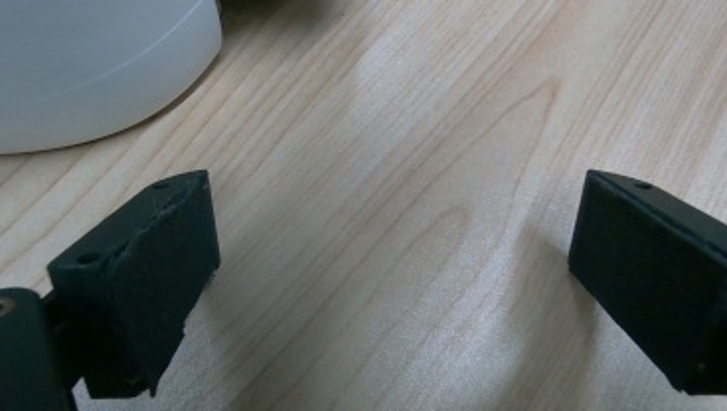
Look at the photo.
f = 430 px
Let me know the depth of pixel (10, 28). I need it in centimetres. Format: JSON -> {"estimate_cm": 8.0}
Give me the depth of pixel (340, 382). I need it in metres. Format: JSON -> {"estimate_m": 0.091}
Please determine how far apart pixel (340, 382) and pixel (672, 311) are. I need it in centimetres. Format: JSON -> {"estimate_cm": 6.2}
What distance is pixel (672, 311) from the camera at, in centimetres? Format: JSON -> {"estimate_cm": 6.8}
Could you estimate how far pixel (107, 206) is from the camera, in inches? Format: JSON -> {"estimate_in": 4.2}
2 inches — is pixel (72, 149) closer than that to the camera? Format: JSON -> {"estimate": false}
